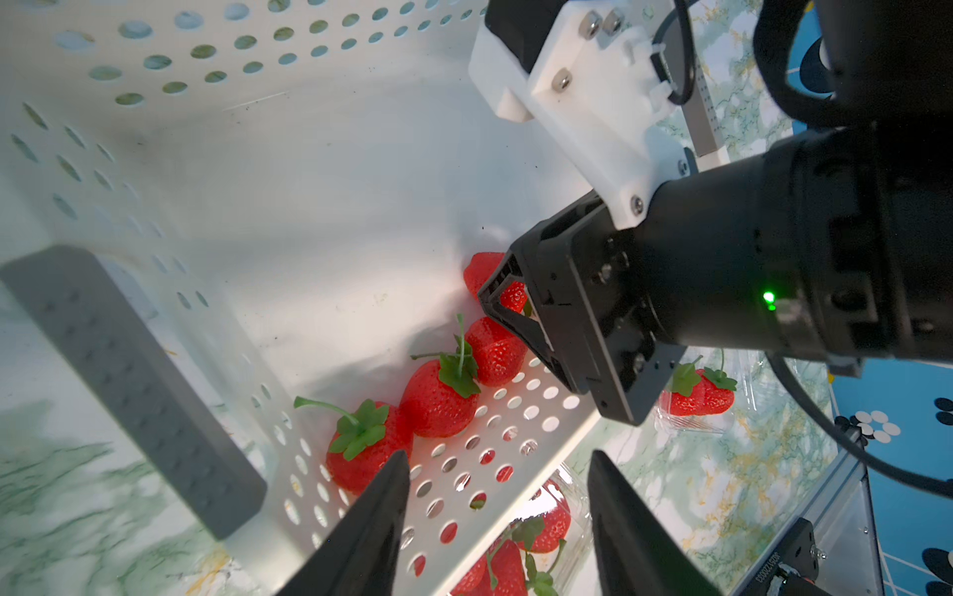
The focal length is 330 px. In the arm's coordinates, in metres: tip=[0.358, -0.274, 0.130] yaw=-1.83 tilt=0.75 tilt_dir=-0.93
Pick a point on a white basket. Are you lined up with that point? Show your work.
White basket: pixel (296, 195)
Spot straight below the gripper: (397, 395)
Offset right in the picture ~ -0.053 m
Offset up in the picture ~ 0.099 m
Picture right, in the arm's axes = (cos(yaw), sin(yaw)) = (cos(-1.83), sin(-1.83)) = (-0.256, -0.967)
Picture up, in the arm's axes = (-sin(yaw), cos(yaw)) = (0.967, -0.256)
Move = offset right * picture right + offset up * picture up = -0.053 * (-0.256, -0.967) + 0.099 * (0.967, -0.256) = (0.109, 0.026) m
Target = tip + move = (0.358, -0.274) + (0.109, 0.026) = (0.467, -0.248) m
Distance to move = sqrt(0.109**2 + 0.026**2) = 0.112 m
Lined up (within 0.02 m)? 0.112 >= 0.02, so no
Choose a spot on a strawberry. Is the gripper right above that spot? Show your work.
Strawberry: pixel (498, 346)
Spot straight below the gripper: (397, 395)
Offset right in the picture ~ 0.050 m
Offset up in the picture ~ 0.025 m
Picture right, in the arm's axes = (cos(yaw), sin(yaw)) = (cos(-1.83), sin(-1.83)) = (-0.256, -0.967)
Picture up, in the arm's axes = (-sin(yaw), cos(yaw)) = (0.967, -0.256)
Move = offset right * picture right + offset up * picture up = 0.050 * (-0.256, -0.967) + 0.025 * (0.967, -0.256) = (0.011, -0.055) m
Target = tip + move = (0.358, -0.274) + (0.011, -0.055) = (0.369, -0.329) m
Distance to move = sqrt(0.011**2 + (-0.055)**2) = 0.056 m
Lined up (within 0.02 m)? 0.056 >= 0.02, so no
